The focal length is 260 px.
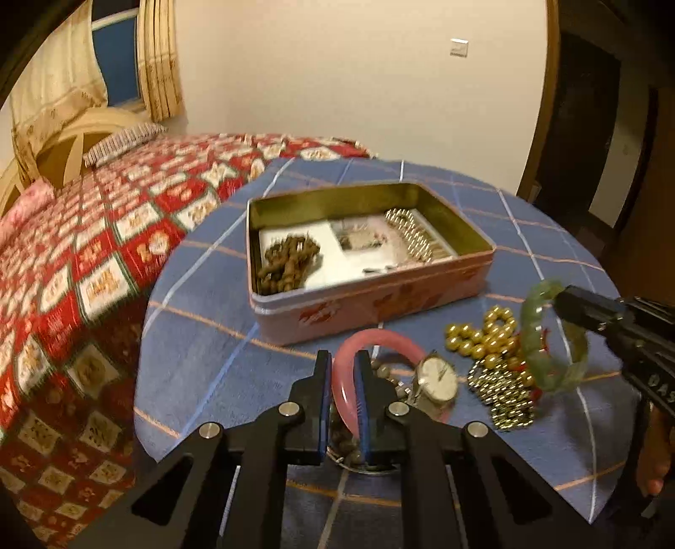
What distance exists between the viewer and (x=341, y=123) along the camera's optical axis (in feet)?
4.63

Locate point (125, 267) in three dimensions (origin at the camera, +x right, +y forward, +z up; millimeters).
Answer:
(-287, 257, 31)

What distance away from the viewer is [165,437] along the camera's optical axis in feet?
0.36

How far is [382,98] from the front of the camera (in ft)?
3.82

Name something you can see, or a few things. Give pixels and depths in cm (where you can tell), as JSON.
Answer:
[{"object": "pink bangle", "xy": [382, 340]}, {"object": "small-bead chain", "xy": [504, 390]}, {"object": "wristwatch", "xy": [436, 375], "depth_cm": 13.6}, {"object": "gold beads", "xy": [479, 335], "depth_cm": 17.7}]

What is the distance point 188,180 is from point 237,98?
2017 millimetres

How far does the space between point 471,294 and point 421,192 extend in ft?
0.47

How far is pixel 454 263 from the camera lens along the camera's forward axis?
0.18 metres

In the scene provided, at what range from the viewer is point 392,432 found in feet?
0.23

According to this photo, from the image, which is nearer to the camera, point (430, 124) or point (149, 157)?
point (149, 157)

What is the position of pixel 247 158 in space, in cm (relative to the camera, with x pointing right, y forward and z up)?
(-19.2, 46.3, 27.5)

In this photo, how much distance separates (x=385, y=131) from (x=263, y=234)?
1.40m

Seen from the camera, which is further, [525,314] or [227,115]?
[227,115]

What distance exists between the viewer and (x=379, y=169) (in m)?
0.41

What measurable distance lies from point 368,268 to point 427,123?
4.365 ft

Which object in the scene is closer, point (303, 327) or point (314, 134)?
point (303, 327)

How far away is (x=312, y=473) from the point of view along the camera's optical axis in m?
0.11

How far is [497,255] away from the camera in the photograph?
0.26 m
